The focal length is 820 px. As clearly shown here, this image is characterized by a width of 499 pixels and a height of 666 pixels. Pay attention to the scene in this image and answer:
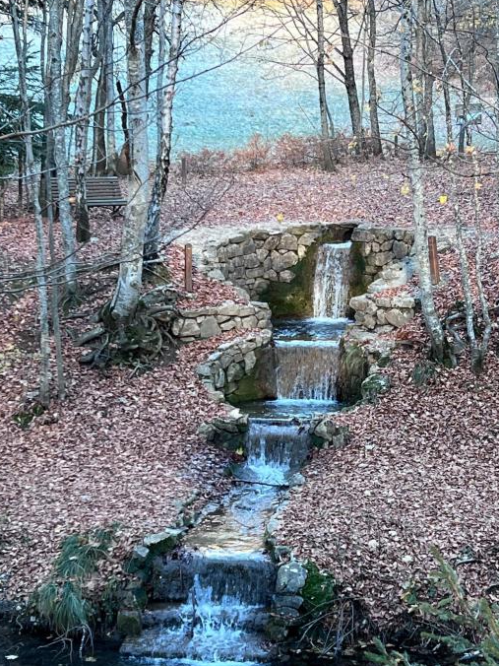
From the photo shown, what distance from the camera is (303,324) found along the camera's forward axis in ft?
44.8

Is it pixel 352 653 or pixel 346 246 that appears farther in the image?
pixel 346 246

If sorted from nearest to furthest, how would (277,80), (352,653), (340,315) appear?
(352,653), (340,315), (277,80)

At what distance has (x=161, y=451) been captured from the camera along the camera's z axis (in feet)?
31.0

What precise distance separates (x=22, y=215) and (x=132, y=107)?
6.32 metres

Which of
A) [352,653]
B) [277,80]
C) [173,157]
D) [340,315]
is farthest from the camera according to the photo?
[277,80]

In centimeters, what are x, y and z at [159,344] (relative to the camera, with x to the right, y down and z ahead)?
(-122, 15, 1111)

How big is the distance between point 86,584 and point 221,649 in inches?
53.6

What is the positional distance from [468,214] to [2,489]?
9.02m

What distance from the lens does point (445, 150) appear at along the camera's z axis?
835 centimetres

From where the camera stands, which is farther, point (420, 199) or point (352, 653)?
point (420, 199)

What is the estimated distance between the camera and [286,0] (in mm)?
33271

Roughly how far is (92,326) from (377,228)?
5430 millimetres

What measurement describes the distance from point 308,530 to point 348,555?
545mm

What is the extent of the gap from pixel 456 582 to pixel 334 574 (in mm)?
4216

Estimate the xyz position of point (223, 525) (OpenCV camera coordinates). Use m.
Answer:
(-0.26, 1.95, 8.28)

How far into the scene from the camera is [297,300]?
14.5 m

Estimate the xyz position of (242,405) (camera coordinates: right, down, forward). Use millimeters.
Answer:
(-96, 1012, 11420)

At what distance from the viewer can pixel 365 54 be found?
24.8m

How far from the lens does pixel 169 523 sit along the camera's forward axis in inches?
317

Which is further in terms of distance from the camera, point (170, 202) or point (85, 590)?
point (170, 202)

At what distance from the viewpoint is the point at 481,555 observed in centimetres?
712

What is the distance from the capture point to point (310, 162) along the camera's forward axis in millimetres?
20046
